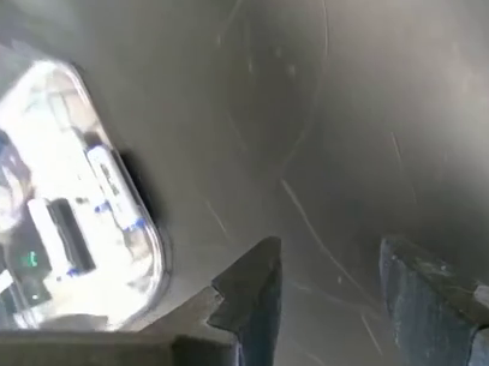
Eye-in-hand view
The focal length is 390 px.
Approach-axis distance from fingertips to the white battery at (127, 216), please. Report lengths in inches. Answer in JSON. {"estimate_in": 2.9}
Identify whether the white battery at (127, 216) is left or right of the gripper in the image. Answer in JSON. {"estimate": "left"}
